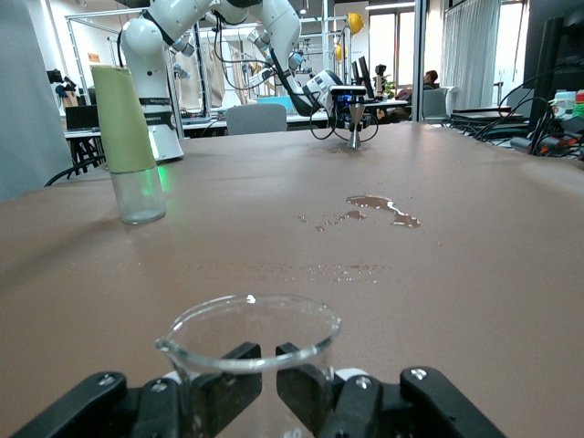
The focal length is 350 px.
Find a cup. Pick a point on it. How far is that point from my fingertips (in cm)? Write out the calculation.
Where the fingertips would meet: pixel (270, 349), depth ≈ 16.4 cm
Cup: pixel (238, 370), depth ≈ 11.0 cm
Forward = object depth − fingertip depth = 11.0 − 16.4 = -5.4 cm
Right of the fingertips ≈ -0.6 cm
Down from the fingertips ≈ -1.3 cm
Distance = √(forward² + right² + down²) = √((-5.4)² + (-0.6)² + (-1.3)²) = 5.6 cm
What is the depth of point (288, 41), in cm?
108.5
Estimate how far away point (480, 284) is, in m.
0.333
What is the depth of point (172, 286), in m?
0.371
